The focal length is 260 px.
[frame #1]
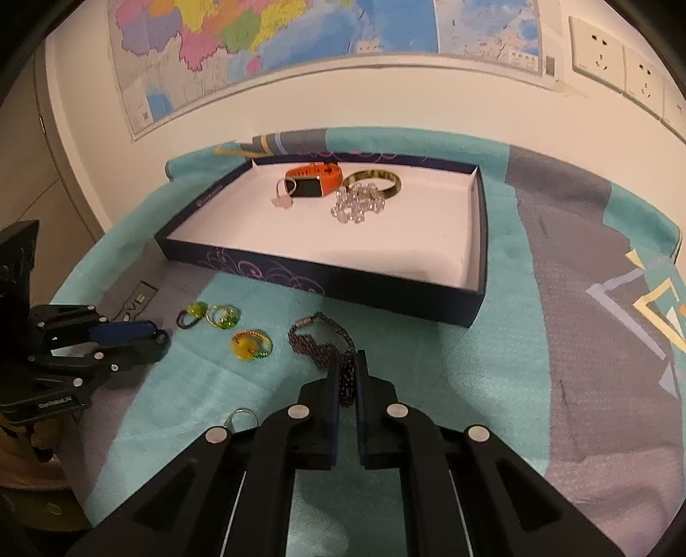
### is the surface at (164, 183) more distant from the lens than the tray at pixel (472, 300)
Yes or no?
yes

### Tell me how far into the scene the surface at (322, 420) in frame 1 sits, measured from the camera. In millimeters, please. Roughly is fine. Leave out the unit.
77

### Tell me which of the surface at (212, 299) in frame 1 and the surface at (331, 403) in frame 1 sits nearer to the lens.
surface at (331, 403) in frame 1

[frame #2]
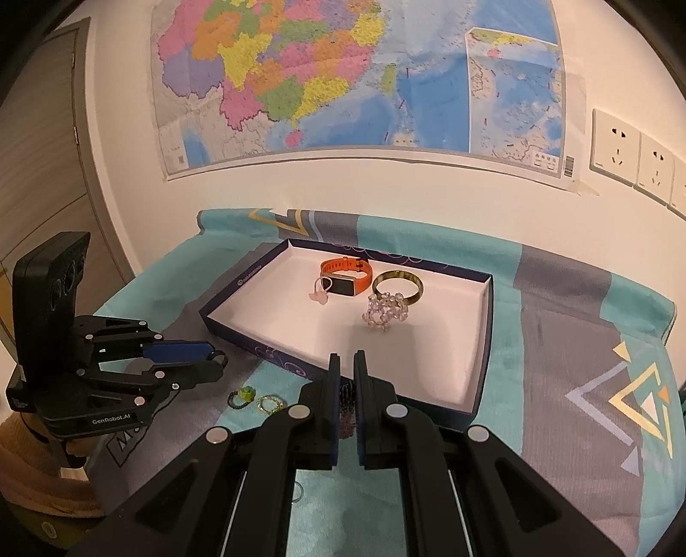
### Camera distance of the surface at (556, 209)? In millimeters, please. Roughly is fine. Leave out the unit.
260

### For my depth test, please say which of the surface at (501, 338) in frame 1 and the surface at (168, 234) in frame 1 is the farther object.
surface at (168, 234) in frame 1

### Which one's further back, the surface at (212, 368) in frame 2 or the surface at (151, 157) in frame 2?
surface at (151, 157) in frame 2

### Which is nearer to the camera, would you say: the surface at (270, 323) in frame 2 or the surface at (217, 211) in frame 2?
surface at (270, 323) in frame 2

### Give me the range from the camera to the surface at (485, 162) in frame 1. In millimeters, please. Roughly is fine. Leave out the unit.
271

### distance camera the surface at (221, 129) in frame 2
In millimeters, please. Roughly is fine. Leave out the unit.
425

